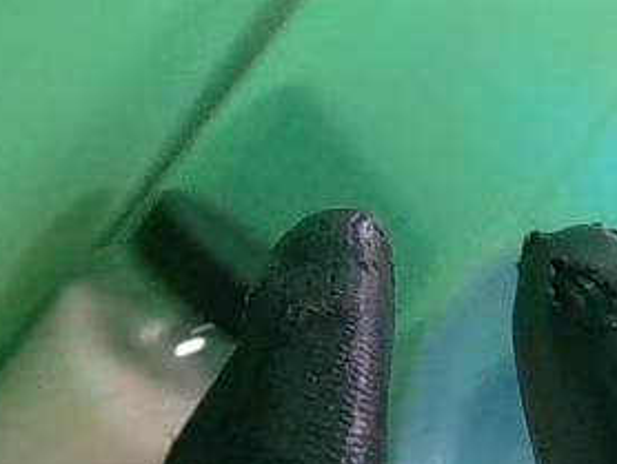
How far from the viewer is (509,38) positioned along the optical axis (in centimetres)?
48.3

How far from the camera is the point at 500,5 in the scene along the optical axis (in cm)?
47.9

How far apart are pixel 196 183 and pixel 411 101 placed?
12.4 centimetres

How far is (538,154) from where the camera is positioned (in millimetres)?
496

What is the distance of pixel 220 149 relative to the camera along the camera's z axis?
0.491m

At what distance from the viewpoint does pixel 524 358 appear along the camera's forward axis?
0.085m

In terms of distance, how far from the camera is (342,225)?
90 mm

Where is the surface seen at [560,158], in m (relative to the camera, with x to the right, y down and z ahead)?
(0.141, -0.041, 0.497)

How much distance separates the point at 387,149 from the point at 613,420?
0.431 metres

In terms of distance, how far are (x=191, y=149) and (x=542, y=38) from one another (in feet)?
0.655

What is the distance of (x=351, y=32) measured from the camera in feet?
1.580

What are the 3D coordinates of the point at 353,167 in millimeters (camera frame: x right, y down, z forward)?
(25, -35, 494)

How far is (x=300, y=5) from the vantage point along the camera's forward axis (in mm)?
479

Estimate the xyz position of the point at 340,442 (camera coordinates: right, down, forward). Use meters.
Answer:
(0.002, 0.015, 0.064)

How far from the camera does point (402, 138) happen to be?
0.492 metres
